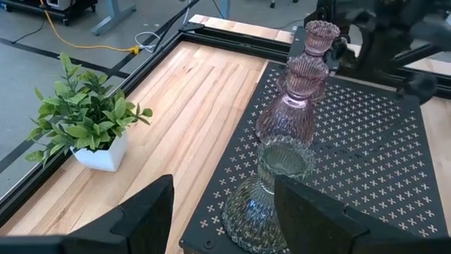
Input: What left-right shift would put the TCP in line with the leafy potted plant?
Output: 16.8 cm to the left.
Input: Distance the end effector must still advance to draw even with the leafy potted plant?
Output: 24.6 cm.
